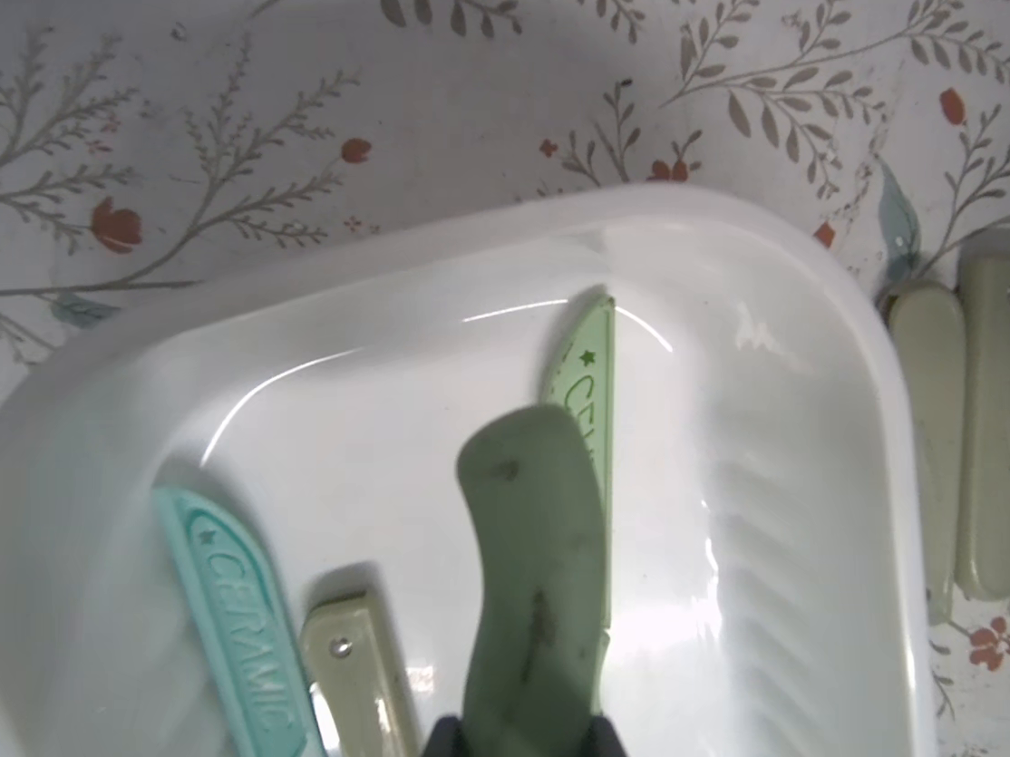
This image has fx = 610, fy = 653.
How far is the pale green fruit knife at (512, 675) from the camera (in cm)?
9.1
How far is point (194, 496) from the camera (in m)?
0.142
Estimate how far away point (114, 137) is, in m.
0.140
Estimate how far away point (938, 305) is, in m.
0.169
